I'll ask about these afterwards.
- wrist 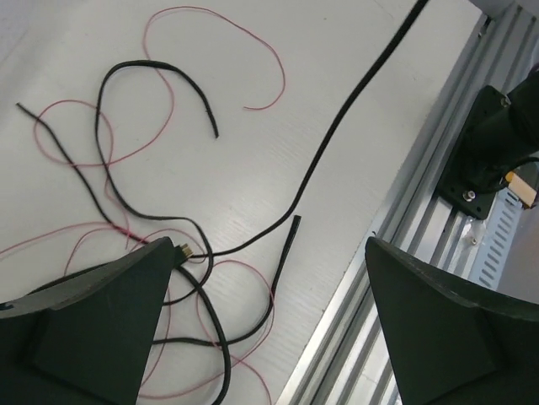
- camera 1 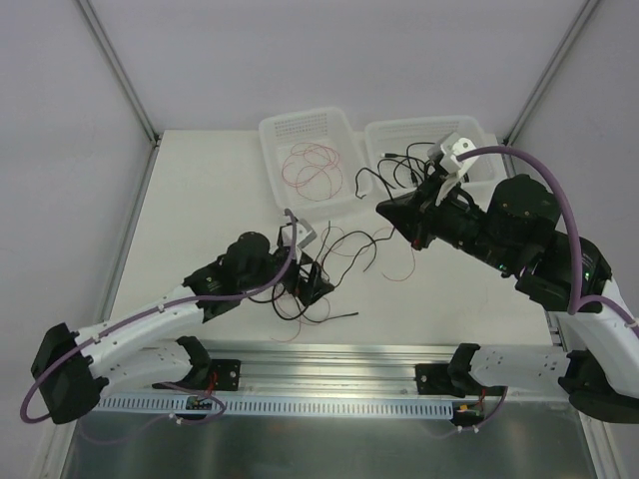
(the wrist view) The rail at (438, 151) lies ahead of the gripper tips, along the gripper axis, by 237 millimeters.
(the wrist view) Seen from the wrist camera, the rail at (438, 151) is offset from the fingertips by 212 millimeters to the right.
